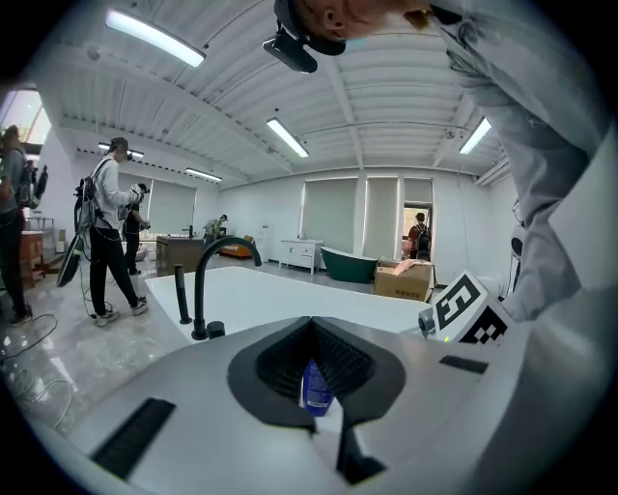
Operator: Find the distance between the spot at pixel (238, 203) and the camera. In m, please. A rough figure will do.
Robot: 4.8 m
Operator: How far away does the spot at pixel (418, 201) sit from the point where this was shot in m? A rough figure will do.
Robot: 2.9 m
Operator: Please tell me the depth of the spot at pixel (401, 137) as seen from the camera. In m, please. A rough figure will do.
Robot: 2.1 m
Operator: the camera and the spot at pixel (406, 226) less than 6 m apart?
Robot: Yes
